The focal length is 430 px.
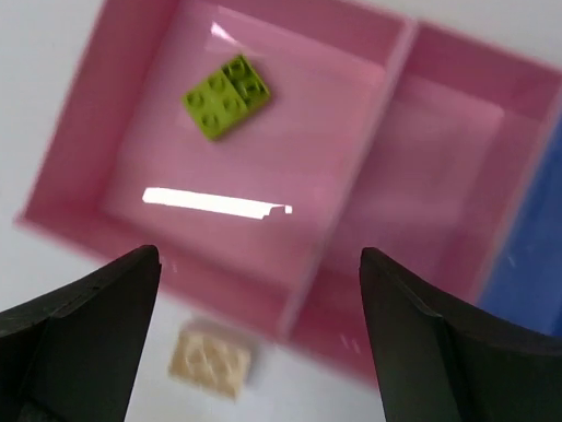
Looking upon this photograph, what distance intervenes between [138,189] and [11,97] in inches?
4.58

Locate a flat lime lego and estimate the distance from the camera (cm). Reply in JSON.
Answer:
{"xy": [229, 95], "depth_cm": 25.4}

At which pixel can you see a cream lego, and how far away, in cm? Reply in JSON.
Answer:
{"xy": [211, 358], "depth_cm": 26.1}

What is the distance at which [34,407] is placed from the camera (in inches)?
2.97

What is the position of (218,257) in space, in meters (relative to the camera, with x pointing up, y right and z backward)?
(-0.030, -0.041, -0.277)

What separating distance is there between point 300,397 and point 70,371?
8.40 inches

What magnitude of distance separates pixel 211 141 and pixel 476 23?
0.589ft

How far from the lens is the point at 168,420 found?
0.285m

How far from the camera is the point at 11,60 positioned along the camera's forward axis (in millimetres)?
294

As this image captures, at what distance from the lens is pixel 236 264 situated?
276mm

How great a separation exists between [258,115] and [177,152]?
0.058m

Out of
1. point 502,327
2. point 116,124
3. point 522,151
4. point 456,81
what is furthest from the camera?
point 116,124

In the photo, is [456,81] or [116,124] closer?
[456,81]

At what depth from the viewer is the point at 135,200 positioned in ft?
0.928

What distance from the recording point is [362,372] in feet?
0.657

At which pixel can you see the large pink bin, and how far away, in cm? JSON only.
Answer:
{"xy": [80, 151], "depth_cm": 24.2}

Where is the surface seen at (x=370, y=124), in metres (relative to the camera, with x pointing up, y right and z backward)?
(0.040, 0.041, -0.198)

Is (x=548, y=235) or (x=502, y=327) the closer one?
(x=502, y=327)

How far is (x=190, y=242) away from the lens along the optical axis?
0.279 metres

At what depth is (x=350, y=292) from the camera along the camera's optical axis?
0.268 meters
